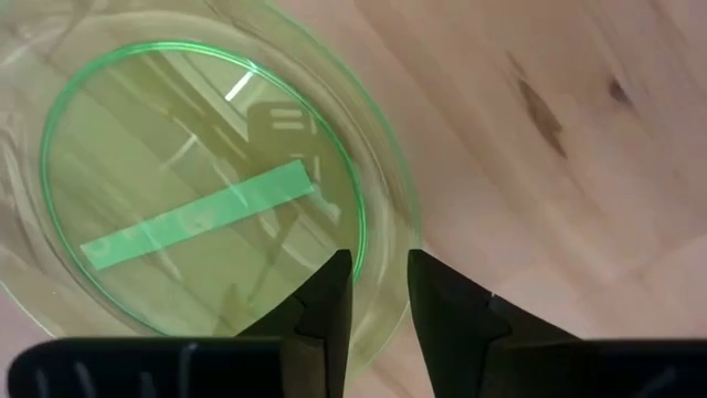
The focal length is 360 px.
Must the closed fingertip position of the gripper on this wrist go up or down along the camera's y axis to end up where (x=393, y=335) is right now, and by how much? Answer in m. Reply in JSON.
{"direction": "down", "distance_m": 0.037}

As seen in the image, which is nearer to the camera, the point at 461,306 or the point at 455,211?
the point at 461,306

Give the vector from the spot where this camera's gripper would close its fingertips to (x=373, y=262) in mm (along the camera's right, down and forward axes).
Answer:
(-2, 4, 25)

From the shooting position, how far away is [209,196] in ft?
0.43

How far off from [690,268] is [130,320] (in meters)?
0.22

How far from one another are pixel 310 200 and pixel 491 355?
0.08 metres

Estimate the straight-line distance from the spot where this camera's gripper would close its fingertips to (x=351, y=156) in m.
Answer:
0.04

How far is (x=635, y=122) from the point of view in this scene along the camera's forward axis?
4.19 inches

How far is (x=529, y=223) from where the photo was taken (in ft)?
0.40

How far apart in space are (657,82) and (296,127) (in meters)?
0.11

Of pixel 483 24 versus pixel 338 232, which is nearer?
pixel 483 24

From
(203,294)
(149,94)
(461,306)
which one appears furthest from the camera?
(203,294)

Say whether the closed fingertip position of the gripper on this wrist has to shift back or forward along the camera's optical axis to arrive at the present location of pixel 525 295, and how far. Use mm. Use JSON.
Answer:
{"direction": "forward", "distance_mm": 24}

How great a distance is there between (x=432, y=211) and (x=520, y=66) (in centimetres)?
5.2

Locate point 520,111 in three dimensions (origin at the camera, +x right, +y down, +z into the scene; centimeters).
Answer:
(5.2, -2.7, 10.9)

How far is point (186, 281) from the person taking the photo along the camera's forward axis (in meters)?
0.15

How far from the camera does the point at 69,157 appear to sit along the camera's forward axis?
0.439 ft

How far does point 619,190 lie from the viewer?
0.11m

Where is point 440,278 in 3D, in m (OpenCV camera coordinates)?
(0.021, 0.018, 0.084)

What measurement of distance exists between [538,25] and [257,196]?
4.05 inches

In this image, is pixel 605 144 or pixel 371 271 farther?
pixel 371 271

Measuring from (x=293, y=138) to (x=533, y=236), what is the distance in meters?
0.09

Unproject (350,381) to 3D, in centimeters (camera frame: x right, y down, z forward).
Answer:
(0.0, 8.1, 15.9)

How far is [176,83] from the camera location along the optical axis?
0.12 metres

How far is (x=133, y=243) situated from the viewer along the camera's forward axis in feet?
0.48

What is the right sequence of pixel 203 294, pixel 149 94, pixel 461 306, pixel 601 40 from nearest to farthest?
pixel 461 306 → pixel 601 40 → pixel 149 94 → pixel 203 294

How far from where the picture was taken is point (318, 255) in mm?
136
